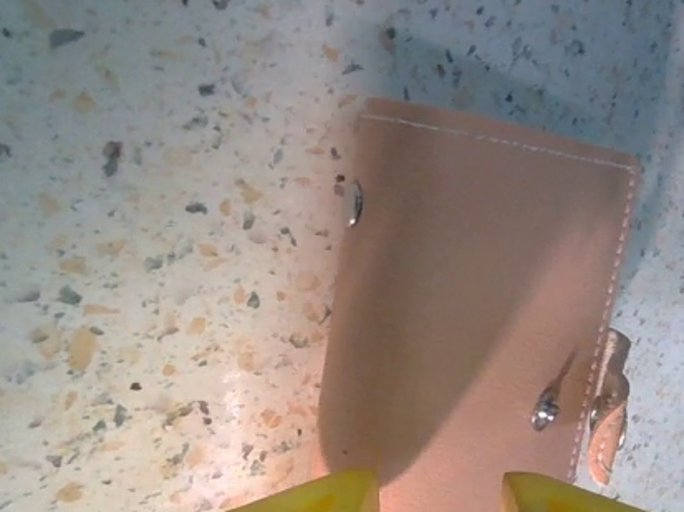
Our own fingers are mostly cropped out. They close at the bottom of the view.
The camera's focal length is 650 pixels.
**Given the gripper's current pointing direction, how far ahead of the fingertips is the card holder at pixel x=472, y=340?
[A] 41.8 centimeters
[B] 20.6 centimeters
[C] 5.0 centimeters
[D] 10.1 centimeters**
[C] 5.0 centimeters

